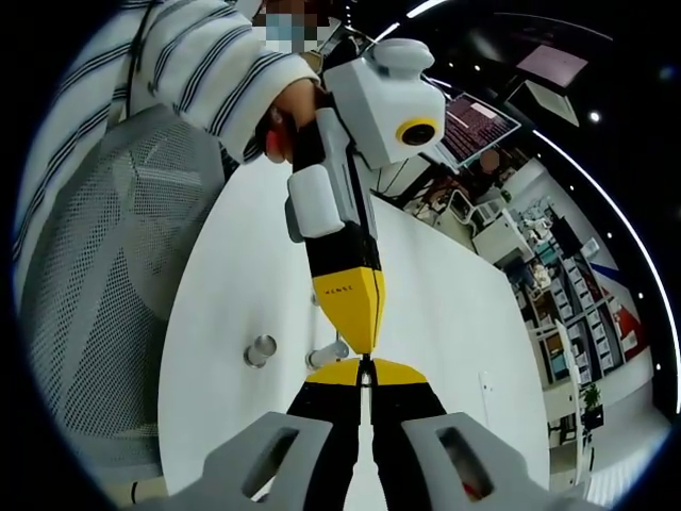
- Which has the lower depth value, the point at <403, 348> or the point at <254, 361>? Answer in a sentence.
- Depth-wise, of the point at <403, 348> and the point at <254, 361>, the nearer is the point at <254, 361>.
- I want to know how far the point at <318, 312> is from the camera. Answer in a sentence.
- The camera is separated from the point at <318, 312> by 29.3 centimetres.
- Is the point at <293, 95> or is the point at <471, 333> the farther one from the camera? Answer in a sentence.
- For the point at <293, 95> versus the point at <471, 333>, the deeper object is the point at <471, 333>.
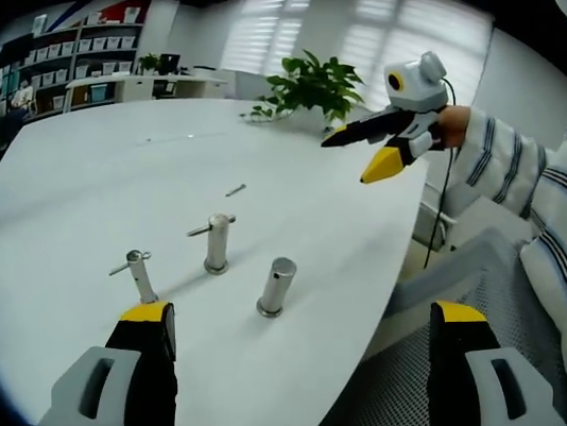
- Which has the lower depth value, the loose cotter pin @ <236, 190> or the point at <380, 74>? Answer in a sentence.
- Depth-wise, of the loose cotter pin @ <236, 190> and the point at <380, 74>, the nearer is the loose cotter pin @ <236, 190>.
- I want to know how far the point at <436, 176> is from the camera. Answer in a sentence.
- The camera is separated from the point at <436, 176> by 192.6 centimetres.
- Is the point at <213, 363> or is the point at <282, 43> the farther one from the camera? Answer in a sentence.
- For the point at <213, 363> versus the point at <282, 43>, the deeper object is the point at <282, 43>.
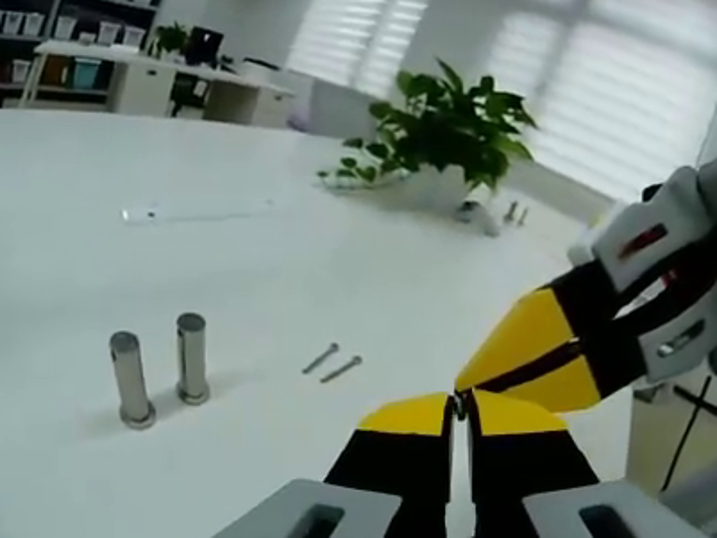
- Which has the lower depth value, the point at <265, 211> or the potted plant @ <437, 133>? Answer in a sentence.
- Depth-wise, of the point at <265, 211> and the potted plant @ <437, 133>, the nearer is the point at <265, 211>.
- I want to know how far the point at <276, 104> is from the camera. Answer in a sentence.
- The camera is separated from the point at <276, 104> by 299.5 centimetres.
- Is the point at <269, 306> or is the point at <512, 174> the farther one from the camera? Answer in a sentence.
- For the point at <269, 306> versus the point at <512, 174>, the deeper object is the point at <512, 174>.
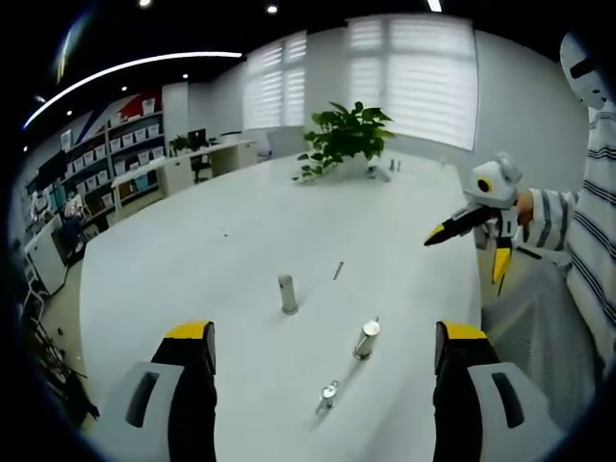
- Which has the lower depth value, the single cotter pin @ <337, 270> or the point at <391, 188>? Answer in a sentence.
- Depth-wise, of the single cotter pin @ <337, 270> and the point at <391, 188>, the nearer is the single cotter pin @ <337, 270>.
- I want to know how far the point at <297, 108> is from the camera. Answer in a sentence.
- The camera is separated from the point at <297, 108> by 274.4 centimetres.
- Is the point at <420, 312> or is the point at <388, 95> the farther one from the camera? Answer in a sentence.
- For the point at <420, 312> versus the point at <388, 95>, the deeper object is the point at <388, 95>.
